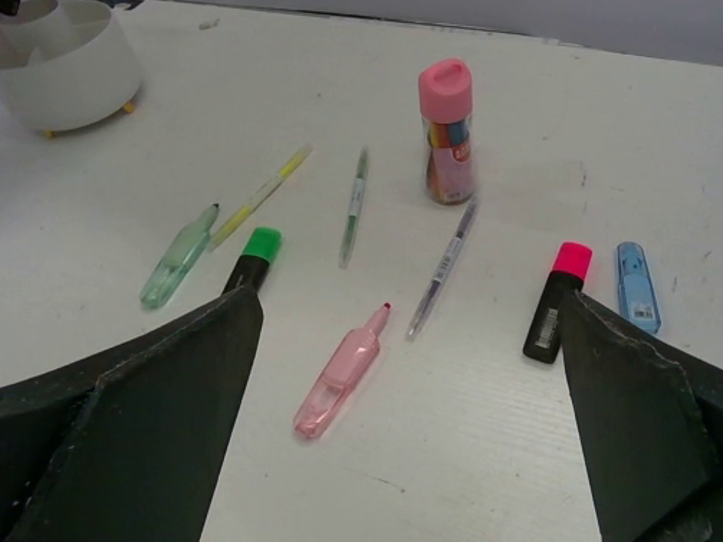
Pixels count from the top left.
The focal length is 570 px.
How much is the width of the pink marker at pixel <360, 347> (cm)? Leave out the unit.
2.7

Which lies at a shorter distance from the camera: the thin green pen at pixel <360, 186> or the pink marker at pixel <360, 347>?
pink marker

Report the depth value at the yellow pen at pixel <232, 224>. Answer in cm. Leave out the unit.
51.4

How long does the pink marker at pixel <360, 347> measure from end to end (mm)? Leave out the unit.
115

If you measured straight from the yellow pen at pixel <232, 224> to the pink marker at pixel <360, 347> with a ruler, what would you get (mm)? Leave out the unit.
191

